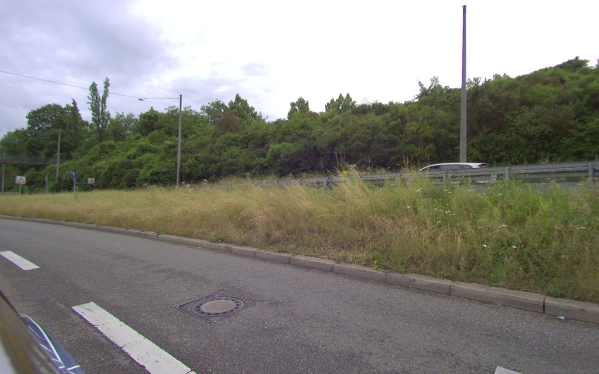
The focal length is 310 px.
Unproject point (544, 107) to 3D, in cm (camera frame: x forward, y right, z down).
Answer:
(1894, 1521, -461)

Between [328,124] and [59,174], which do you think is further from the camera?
[59,174]

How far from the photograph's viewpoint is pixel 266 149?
33255 mm

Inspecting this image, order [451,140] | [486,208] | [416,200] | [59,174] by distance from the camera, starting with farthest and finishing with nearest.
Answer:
[59,174]
[451,140]
[416,200]
[486,208]

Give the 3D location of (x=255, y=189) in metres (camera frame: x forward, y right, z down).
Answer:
(11.37, -1.46, 0.11)

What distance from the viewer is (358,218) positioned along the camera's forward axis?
7.08m

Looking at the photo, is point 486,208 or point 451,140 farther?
point 451,140

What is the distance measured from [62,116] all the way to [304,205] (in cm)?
9445

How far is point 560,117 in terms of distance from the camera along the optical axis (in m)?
17.4

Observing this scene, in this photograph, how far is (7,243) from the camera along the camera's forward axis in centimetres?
912

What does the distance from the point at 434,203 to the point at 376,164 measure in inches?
753

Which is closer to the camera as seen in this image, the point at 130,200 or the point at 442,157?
the point at 130,200

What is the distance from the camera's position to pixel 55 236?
10.6m

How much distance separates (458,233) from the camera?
544 centimetres

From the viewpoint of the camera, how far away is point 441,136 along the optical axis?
20985mm

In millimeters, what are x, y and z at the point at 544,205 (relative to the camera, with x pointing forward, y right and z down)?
(5490, 4404, 330)

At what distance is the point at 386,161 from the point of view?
2476 centimetres

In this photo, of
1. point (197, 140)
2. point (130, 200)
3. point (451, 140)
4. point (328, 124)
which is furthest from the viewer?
point (197, 140)

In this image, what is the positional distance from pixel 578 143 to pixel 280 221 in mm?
18658

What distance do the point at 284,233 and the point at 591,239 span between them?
17.5 ft

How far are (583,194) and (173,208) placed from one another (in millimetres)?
11102

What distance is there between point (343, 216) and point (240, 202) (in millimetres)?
3584

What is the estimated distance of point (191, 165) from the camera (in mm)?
34543
